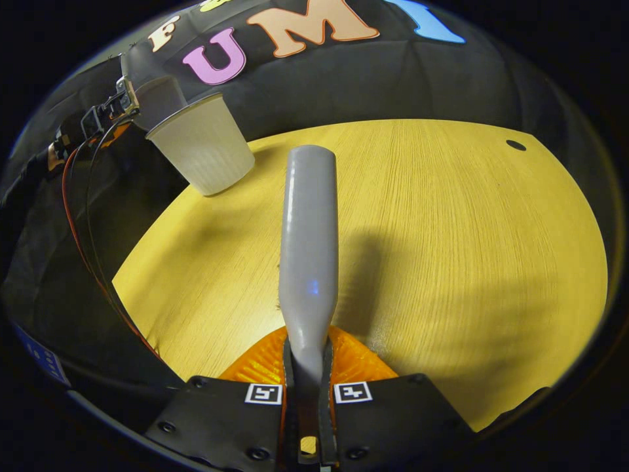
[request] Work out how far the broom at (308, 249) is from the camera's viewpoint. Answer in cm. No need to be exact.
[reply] 11 centimeters, roughly.
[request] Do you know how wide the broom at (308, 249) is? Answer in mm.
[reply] Probably around 29 millimeters.
